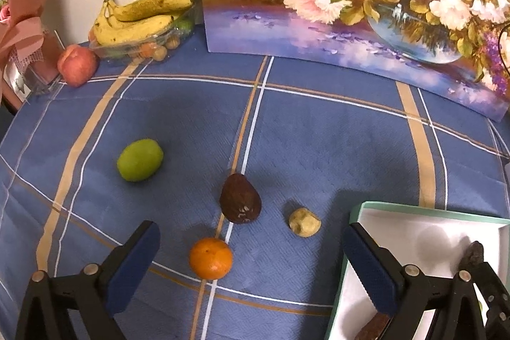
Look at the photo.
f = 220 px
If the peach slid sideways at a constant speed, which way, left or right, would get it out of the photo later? right
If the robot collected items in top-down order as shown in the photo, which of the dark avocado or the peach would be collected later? the dark avocado
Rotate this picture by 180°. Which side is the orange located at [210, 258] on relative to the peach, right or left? left
